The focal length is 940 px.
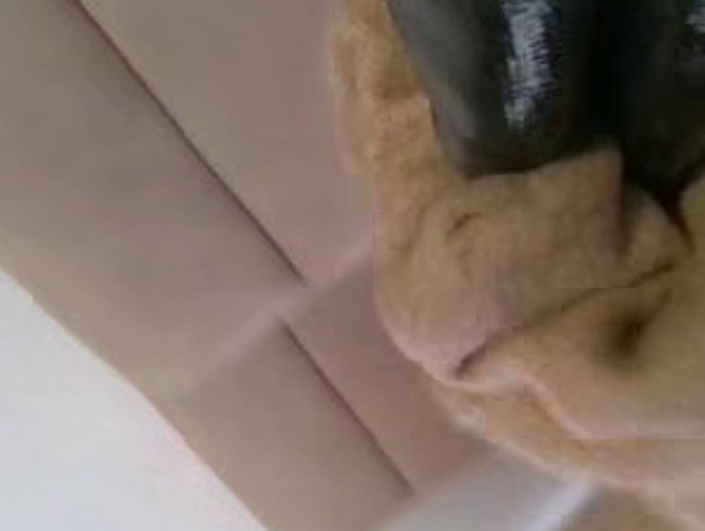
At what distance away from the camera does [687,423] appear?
0.080 metres

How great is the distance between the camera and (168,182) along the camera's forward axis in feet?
2.959

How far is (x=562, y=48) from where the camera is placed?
66mm

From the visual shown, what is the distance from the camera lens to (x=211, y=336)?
953mm

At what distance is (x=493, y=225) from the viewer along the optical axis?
0.260 ft

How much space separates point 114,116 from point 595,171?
0.846 meters

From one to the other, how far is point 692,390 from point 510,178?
0.024 metres

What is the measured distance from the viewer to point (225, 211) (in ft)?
3.020

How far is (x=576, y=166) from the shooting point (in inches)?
3.04

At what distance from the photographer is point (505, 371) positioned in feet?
0.275

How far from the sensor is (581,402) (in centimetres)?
8.1

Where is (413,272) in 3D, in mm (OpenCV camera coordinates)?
(6, 1, 83)

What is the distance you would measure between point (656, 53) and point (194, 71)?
84.4cm

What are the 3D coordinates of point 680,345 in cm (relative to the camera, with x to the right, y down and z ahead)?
(2.8, 0.7, 7.8)

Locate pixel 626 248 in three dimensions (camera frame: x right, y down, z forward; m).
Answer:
(0.024, -0.002, 0.080)
